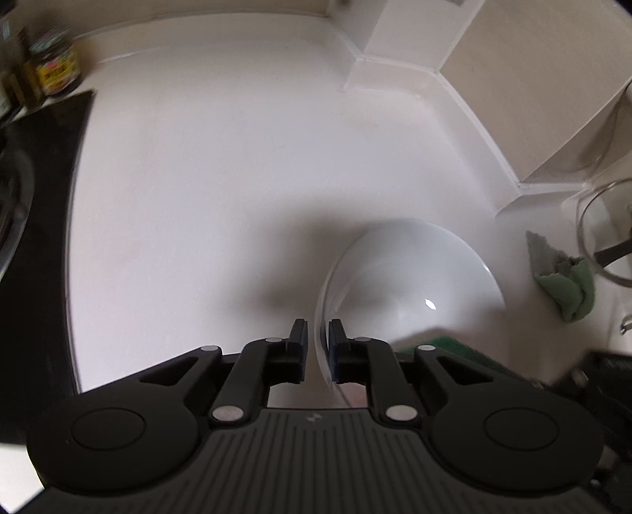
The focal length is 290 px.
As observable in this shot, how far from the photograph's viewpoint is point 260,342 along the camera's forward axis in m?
0.099

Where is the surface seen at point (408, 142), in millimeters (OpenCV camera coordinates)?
(127, -156, 348)

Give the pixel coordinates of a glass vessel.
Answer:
[604, 237]

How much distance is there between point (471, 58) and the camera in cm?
31.7

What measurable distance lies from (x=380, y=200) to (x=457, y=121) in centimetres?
23.1

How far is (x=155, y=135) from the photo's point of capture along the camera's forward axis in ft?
0.848

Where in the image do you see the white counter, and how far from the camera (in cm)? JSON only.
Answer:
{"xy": [198, 198], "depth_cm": 24.5}

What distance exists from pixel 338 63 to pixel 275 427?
478mm

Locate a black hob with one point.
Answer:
(36, 237)

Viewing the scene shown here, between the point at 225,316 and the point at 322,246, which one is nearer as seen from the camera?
the point at 225,316

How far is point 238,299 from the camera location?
22.2 cm

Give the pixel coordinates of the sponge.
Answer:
[442,346]

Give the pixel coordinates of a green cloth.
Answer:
(565, 281)

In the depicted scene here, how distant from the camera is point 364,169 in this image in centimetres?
30.7

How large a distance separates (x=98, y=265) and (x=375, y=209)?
0.871ft

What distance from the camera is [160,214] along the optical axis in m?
0.230

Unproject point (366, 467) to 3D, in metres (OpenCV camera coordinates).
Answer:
(0.011, 0.040, 0.046)

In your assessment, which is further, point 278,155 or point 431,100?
point 431,100

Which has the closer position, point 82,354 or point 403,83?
point 82,354

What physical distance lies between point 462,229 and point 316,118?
0.218m

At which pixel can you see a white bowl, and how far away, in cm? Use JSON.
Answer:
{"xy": [411, 277], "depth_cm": 20.5}

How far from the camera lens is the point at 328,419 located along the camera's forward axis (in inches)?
2.39

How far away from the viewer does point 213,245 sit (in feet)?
0.764
